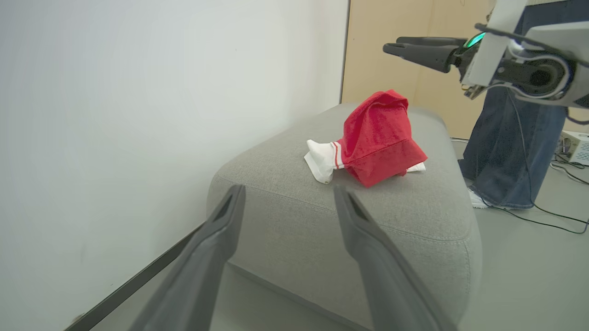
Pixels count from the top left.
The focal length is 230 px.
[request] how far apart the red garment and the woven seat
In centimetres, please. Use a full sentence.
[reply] The distance from the red garment to the woven seat is 12.5 centimeters.
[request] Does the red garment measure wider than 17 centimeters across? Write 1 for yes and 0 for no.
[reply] 0
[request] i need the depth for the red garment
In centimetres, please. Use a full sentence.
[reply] From the lens, the red garment is about 36.2 centimeters away.
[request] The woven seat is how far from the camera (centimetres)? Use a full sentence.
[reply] From the viewpoint of this photo, the woven seat is 36.4 centimeters away.
